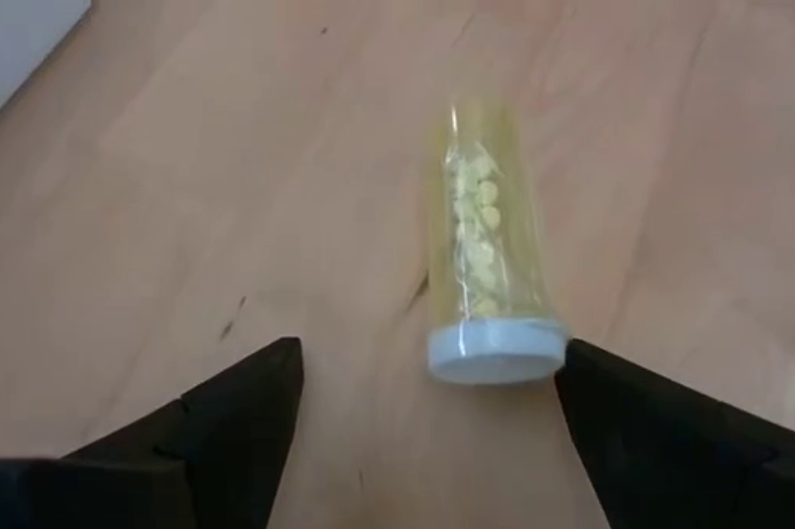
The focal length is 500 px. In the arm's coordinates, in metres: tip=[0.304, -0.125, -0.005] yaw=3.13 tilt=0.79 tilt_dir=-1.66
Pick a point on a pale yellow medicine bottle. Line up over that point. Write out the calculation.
Pale yellow medicine bottle: at (494, 253)
Spot straight below the gripper: (425, 369)
Gap right in the picture ≈ 0.015 m
Gap up in the picture ≈ 0.023 m
Picture right, in the arm's axes = (cos(yaw), sin(yaw)) = (cos(3.13), sin(3.13)) = (-1.000, 0.012)
Picture up, in the arm's axes = (-sin(yaw), cos(yaw)) = (-0.012, -1.000)
Move = gap right × picture right + gap up × picture up = 0.015 × (-1.000, 0.012) + 0.023 × (-0.012, -1.000) = (-0.015, -0.023) m
Goal = tip + move = (0.304, -0.125) + (-0.015, -0.023) = (0.289, -0.148) m
Distance to move = √((-0.015)² + (-0.023)²) = 0.027 m
Already lined up (within 0.02 m)? 0.027 ≥ 0.02, so no
